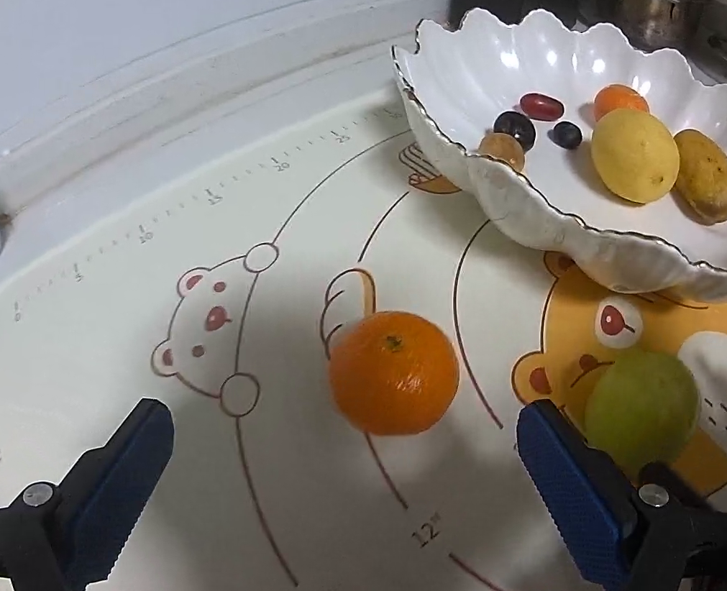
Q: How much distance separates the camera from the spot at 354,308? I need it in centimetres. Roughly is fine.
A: 20 centimetres
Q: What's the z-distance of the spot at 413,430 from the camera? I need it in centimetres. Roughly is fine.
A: 15 centimetres
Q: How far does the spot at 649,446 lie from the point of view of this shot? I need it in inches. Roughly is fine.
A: 5 inches
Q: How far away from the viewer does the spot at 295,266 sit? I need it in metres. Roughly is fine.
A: 0.22 metres
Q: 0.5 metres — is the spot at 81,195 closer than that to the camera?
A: yes
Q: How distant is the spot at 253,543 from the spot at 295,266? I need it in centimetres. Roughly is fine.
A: 13 centimetres
